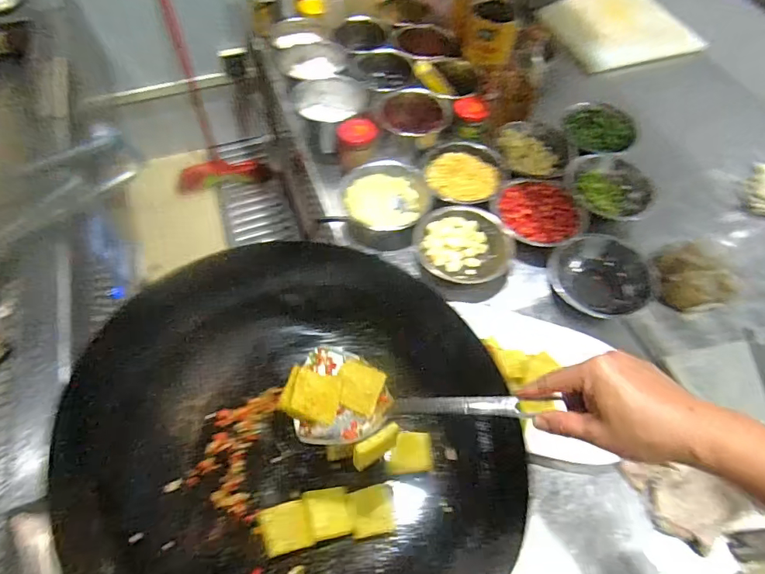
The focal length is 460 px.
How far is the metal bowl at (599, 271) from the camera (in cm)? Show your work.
Edge pixels: (546, 276), (652, 276)
Real size ≈ 17.9 cm
Size in the image = 652 - 546 = 106 px
Depth = focal length · real size / size in the image = 460 · 17.9 / 106 = 77.7 cm
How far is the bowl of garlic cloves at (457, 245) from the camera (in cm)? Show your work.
Edge pixels: (413, 245), (513, 245)
Real size ≈ 17.9 cm
Size in the image = 513 - 413 = 100 px
Depth = focal length · real size / size in the image = 460 · 17.9 / 100 = 82.3 cm
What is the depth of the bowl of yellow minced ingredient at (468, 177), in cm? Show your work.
Edge pixels: (423, 173), (504, 173)
Real size ≈ 15.9 cm
Size in the image = 504 - 423 = 81 px
Depth = focal length · real size / size in the image = 460 · 15.9 / 81 = 90.3 cm
